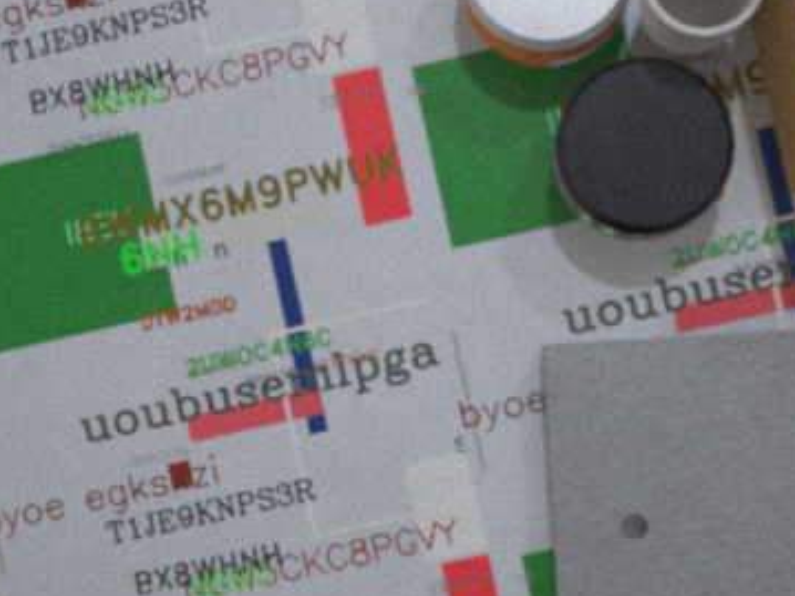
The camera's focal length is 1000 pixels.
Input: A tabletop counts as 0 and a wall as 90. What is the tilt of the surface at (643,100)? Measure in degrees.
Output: 0°
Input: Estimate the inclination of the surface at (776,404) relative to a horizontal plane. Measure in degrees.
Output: 0°
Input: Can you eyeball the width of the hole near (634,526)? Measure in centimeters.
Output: 1.3cm
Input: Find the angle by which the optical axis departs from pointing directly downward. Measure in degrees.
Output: 7°
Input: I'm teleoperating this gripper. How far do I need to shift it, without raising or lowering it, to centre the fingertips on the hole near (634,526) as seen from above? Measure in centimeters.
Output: 8.4cm
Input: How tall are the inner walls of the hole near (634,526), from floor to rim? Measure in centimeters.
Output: 1.1cm
